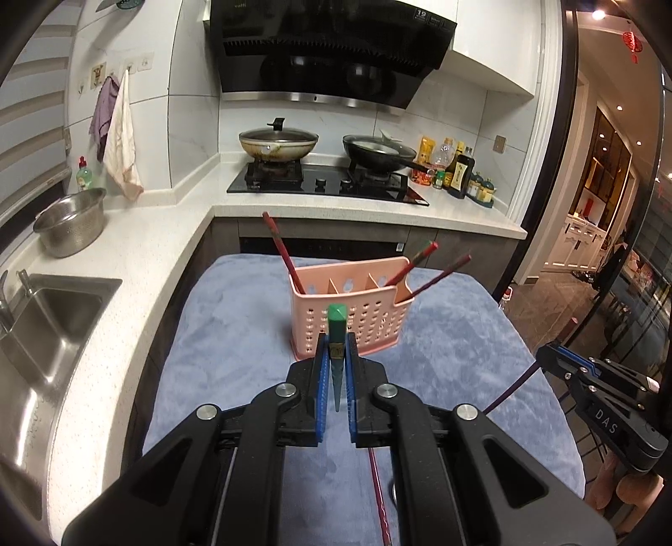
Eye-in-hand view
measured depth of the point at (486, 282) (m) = 1.151
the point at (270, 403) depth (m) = 0.069
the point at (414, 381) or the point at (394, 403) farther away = point at (414, 381)
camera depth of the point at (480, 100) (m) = 1.111
